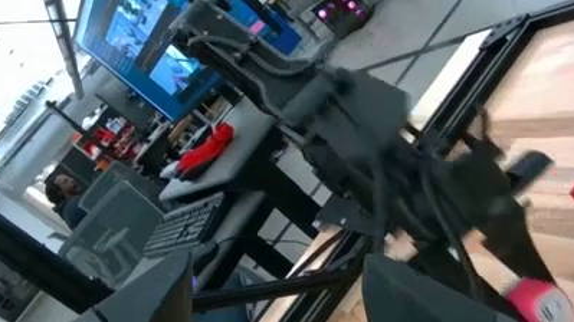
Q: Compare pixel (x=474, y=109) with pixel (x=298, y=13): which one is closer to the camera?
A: pixel (x=474, y=109)
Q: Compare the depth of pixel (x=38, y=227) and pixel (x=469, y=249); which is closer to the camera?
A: pixel (x=469, y=249)
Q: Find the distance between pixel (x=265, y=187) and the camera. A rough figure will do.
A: 1086 millimeters
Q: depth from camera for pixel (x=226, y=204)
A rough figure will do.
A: 1119 millimeters
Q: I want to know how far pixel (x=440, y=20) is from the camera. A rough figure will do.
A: 3767 millimeters
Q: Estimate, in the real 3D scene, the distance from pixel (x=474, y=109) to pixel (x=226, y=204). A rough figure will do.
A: 590 millimeters
